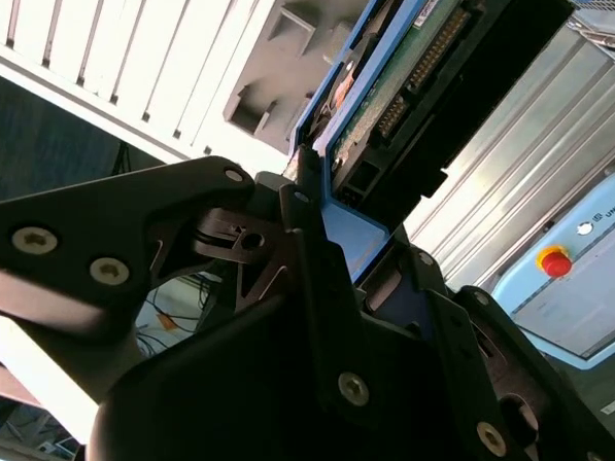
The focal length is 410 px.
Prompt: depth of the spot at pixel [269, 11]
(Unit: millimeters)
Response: Looks like 403 millimeters.

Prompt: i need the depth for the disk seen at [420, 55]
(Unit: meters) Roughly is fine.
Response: The disk seen at [420, 55] sits about 0.11 meters away.

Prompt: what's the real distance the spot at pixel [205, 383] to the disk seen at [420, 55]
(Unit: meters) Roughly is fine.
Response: The distance is about 0.10 meters.

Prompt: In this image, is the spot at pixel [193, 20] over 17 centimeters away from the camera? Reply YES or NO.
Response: YES

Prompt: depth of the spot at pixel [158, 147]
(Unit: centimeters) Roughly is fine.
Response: 49 centimeters or so.

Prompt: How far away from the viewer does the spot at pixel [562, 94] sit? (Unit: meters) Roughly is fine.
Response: I'd say 0.42 meters.

